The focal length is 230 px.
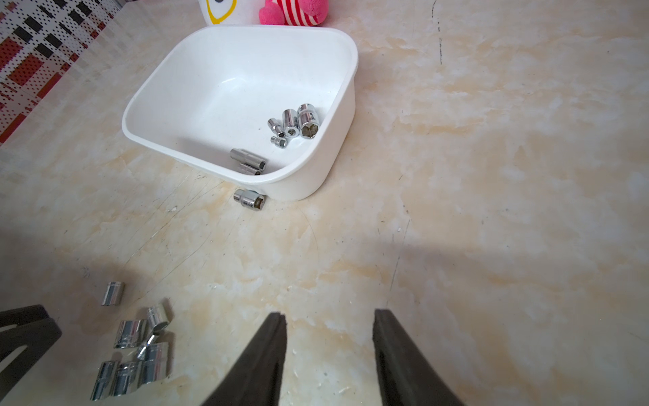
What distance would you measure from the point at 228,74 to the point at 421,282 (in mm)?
345

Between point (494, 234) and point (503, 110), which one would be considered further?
point (503, 110)

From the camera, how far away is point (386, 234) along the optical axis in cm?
19.8

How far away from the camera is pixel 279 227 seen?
8.91 inches

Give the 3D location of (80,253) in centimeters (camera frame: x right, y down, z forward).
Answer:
(-29.9, 6.0, 27.7)

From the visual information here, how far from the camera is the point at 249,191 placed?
0.776 feet

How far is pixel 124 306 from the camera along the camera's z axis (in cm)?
23.3

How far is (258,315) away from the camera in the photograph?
19.7 cm

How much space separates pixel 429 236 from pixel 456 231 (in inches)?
0.85

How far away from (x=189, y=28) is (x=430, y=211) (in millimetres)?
553

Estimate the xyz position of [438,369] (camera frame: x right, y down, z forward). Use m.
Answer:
(0.077, 0.107, 0.154)

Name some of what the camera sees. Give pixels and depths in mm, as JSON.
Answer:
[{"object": "lone socket", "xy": [250, 199], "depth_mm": 230}]

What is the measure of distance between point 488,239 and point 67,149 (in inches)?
23.88

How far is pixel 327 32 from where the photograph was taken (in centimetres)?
22.3

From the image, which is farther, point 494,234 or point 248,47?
point 248,47

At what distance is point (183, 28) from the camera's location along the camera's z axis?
0.457 m

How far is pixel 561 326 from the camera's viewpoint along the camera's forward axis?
14.8cm

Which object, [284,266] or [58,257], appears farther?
[58,257]
